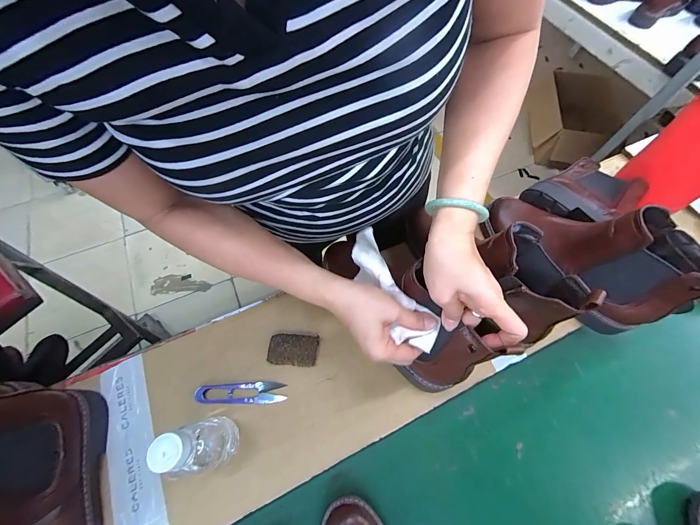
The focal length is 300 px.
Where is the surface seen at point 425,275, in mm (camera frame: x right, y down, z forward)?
(75, 13, 298)

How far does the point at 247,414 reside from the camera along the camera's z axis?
0.408 meters

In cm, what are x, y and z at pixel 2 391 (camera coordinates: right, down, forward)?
(-42.0, 15.7, 36.2)

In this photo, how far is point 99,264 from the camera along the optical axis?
1150 mm

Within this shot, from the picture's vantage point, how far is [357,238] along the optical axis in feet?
1.162

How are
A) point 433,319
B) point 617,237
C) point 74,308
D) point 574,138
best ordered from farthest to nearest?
point 574,138
point 74,308
point 617,237
point 433,319

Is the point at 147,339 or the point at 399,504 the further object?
the point at 147,339

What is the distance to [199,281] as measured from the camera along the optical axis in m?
1.253

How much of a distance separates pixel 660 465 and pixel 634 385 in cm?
10.4

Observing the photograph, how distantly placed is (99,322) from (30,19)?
1.339 meters

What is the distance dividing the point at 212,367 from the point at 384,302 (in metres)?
0.296

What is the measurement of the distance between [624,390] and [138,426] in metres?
0.707

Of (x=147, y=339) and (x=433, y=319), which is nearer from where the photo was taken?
(x=433, y=319)

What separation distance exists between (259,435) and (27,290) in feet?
1.760

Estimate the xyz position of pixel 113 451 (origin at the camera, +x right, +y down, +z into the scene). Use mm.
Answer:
(-302, 241, 382)

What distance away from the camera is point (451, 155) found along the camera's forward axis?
0.306m

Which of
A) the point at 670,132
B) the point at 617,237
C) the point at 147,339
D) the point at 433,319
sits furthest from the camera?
the point at 147,339

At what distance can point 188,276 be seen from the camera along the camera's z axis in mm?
1266

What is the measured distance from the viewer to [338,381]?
16.80 inches

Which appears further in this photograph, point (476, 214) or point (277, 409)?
point (277, 409)

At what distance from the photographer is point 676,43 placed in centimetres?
94.2

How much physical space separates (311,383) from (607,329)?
44.0cm

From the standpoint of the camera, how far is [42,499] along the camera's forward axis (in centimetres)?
30.7
